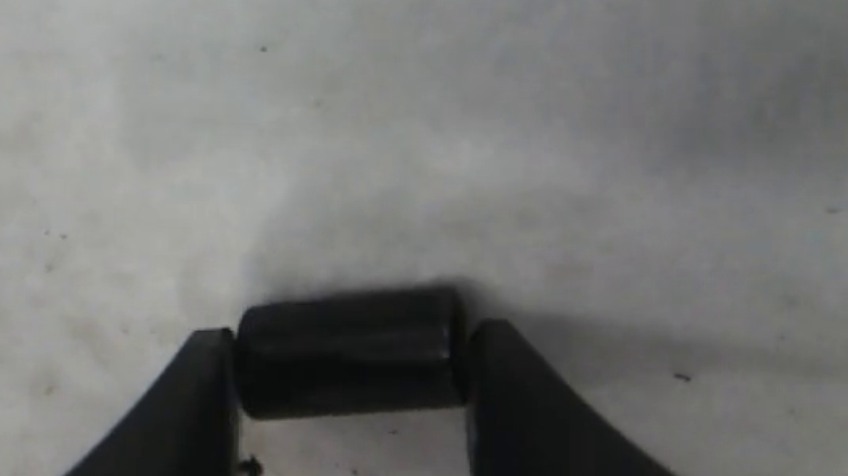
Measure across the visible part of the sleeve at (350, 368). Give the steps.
Real size ≈ 1.7 cm
Opposite edges: (346, 295), (354, 414)
Size in the image = √((354 − 346)² + (414 − 295)²) = 119 px
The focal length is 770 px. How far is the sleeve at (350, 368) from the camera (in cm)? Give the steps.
Distance = focal length × real size / size in the image = 770 × 1.7 / 119 = 11.0 cm
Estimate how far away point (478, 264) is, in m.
0.119
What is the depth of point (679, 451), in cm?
12.3
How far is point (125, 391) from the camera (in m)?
0.136
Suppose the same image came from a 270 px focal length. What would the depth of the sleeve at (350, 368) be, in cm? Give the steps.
Distance = focal length × real size / size in the image = 270 × 1.7 / 119 = 3.9 cm
